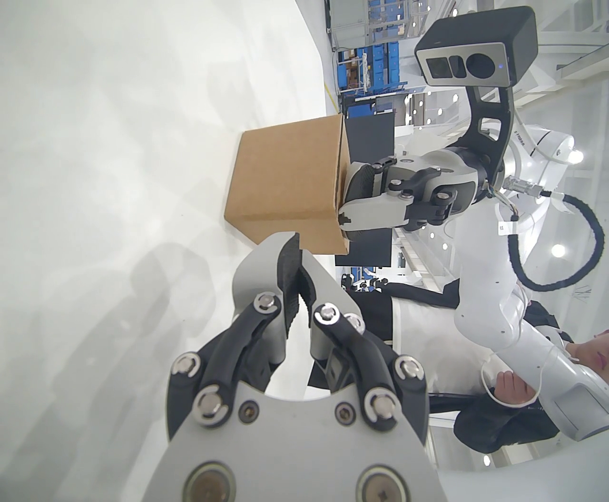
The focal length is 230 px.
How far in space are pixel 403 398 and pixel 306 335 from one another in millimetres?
326

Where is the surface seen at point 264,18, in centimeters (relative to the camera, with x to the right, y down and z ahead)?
(-3.5, -25.1, 22.5)

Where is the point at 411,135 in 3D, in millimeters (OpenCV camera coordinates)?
(561, -581, 1086)

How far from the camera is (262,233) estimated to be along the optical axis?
0.177 meters

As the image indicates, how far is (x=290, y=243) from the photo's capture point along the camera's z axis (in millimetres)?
103

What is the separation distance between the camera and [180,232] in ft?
0.412

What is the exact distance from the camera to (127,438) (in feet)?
0.300

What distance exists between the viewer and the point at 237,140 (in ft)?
0.595

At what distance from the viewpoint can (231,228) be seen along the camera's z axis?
17.3cm

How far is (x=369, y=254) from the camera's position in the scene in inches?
47.55

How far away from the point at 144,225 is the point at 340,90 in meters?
7.635

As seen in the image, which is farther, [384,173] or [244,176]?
[384,173]

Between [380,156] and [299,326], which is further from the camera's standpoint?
[380,156]

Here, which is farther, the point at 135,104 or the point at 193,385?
the point at 135,104

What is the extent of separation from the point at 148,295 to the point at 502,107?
0.269m

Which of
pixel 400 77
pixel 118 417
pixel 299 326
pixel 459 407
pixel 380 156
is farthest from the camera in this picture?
pixel 400 77

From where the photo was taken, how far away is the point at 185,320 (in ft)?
0.418

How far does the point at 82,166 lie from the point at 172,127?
56 mm

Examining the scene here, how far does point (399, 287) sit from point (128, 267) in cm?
78.9

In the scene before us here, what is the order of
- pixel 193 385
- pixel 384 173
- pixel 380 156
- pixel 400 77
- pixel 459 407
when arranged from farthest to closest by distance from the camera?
pixel 400 77 > pixel 380 156 > pixel 459 407 > pixel 384 173 > pixel 193 385

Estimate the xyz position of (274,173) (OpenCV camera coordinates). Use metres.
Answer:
(-0.016, -0.057, 0.160)

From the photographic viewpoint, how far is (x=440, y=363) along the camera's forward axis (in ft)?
1.996

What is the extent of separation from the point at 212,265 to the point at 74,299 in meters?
0.078
